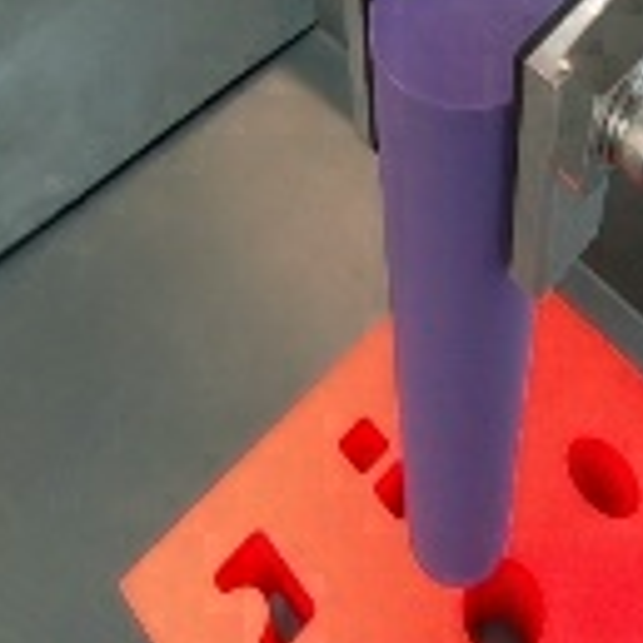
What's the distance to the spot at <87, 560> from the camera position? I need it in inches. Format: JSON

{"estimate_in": 16.1}

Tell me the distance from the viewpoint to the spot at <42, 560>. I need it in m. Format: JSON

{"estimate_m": 0.413}

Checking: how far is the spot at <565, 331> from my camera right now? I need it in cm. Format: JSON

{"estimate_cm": 38.0}

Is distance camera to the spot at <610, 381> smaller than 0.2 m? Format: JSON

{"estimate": false}

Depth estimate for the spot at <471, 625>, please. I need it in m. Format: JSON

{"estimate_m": 0.345}

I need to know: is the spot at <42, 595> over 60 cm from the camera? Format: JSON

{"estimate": false}

